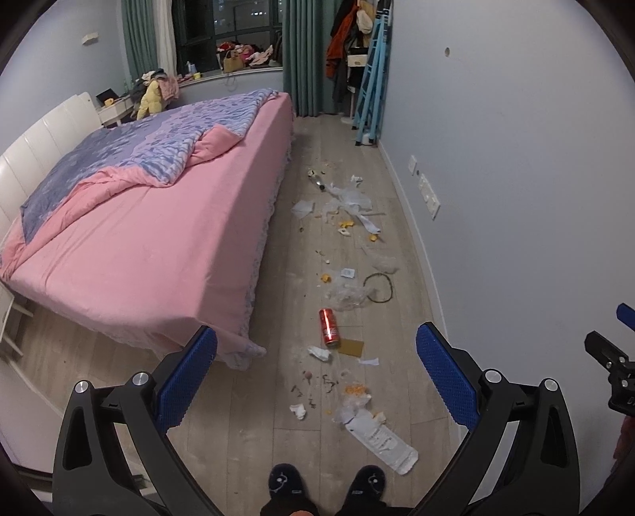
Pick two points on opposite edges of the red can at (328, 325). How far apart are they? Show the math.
Actual size ≈ 15.2 cm
Opposite edges: (324, 308), (333, 347)
Size in the image = √((333 - 324)² + (347 - 308)²) = 40 px
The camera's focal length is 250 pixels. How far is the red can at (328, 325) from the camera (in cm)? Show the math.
Depth = focal length × actual size / size in the image = 250 × 15.2 / 40 = 95.0 cm
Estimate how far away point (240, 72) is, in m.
2.029
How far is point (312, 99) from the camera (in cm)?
222.7
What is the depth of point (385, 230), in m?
1.238
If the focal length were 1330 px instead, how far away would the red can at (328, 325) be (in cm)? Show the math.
Depth = focal length × actual size / size in the image = 1330 × 15.2 / 40 = 505.4 cm
